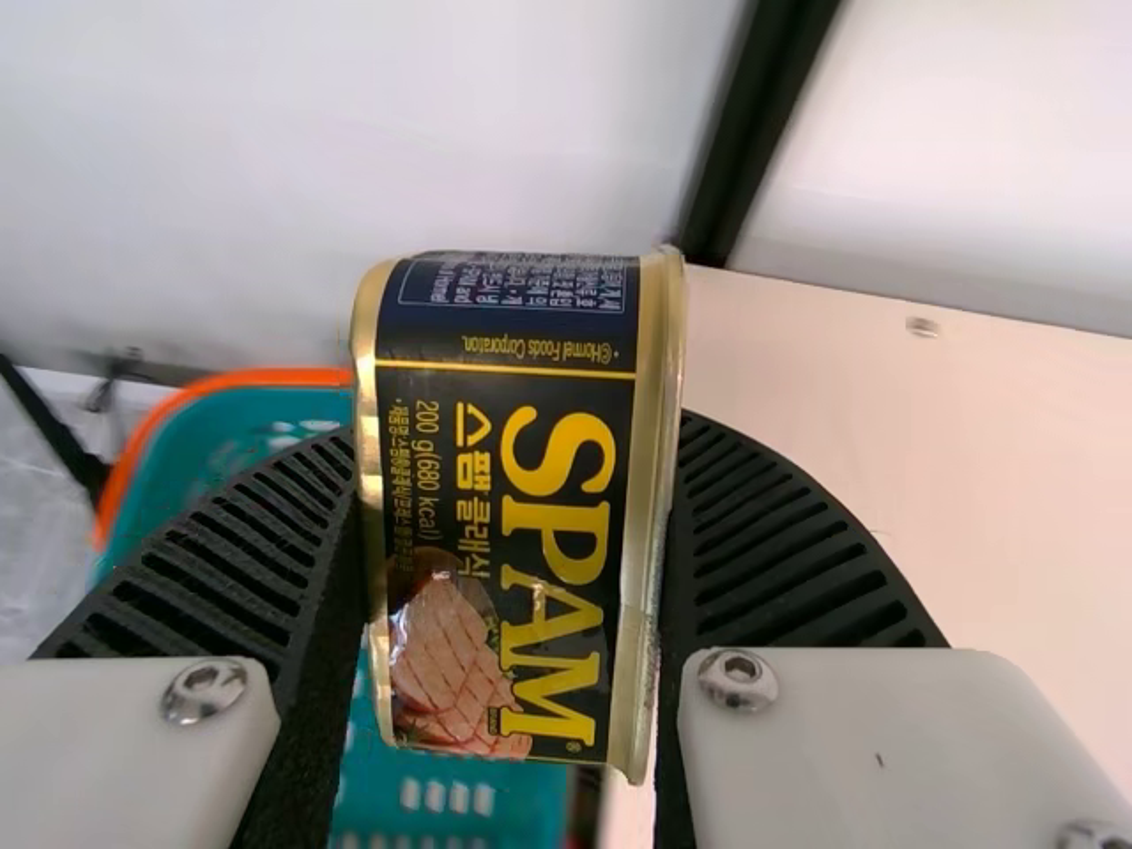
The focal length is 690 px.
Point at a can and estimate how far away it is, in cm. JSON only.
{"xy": [517, 407], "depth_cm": 9.8}
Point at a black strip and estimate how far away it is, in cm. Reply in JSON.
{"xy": [784, 30], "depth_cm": 31.3}
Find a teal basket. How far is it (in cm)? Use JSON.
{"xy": [402, 800], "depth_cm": 50.8}
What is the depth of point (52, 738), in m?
0.063
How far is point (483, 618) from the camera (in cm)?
10.8
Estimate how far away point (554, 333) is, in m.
0.096
